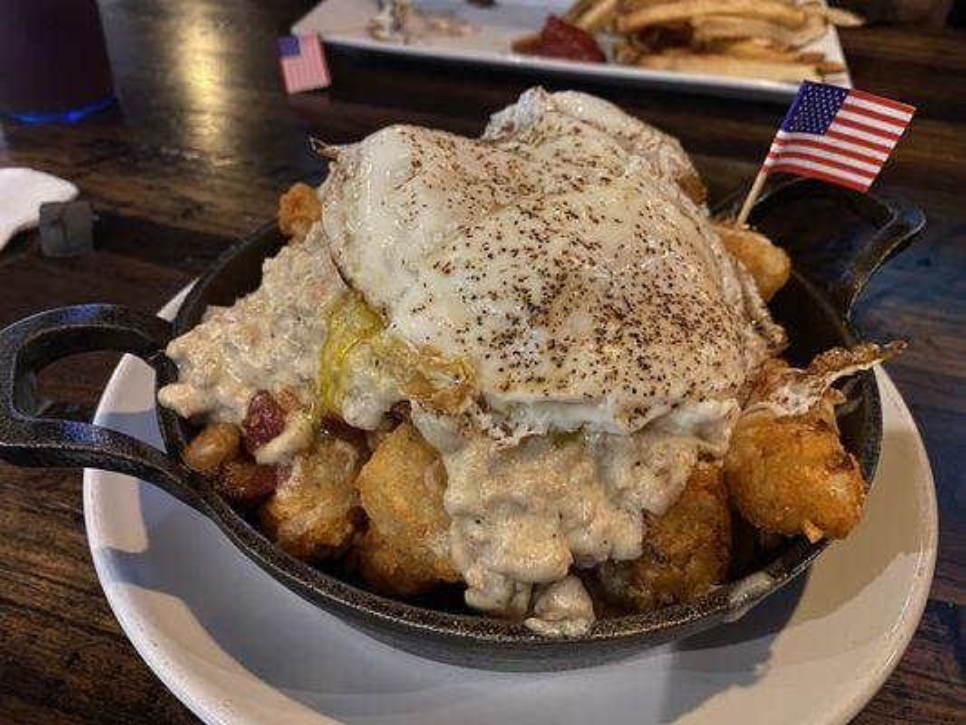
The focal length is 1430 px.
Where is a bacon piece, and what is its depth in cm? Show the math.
Pixel: (261, 421)
Opposite edges: (251, 454), (270, 394)
Span in pixels = sqrt((270 - 251)^2 + (454 - 394)^2) = 63 px
Actual span: about 1.5 cm
Depth = focal length * actual span / span in pixels = 1430 * 1.5 / 63 = 34.0 cm
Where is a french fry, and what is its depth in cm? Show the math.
Pixel: (733, 67)
Opposite edges: (638, 60), (820, 73)
Span in pixels = sqrt((820 - 638)^2 + (73 - 60)^2) = 182 px
Actual span: about 7.9 cm
Depth = focal length * actual span / span in pixels = 1430 * 7.9 / 182 = 62.1 cm
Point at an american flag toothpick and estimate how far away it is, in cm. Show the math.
Pixel: (834, 138)
Opposite edges: (738, 214), (910, 106)
Span in pixels = sqrt((910 - 738)^2 + (214 - 106)^2) = 203 px
Actual span: about 5.6 cm
Depth = focal length * actual span / span in pixels = 1430 * 5.6 / 203 = 39.4 cm
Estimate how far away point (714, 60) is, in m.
0.628
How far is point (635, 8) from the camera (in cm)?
64.7
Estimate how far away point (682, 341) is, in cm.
32.7
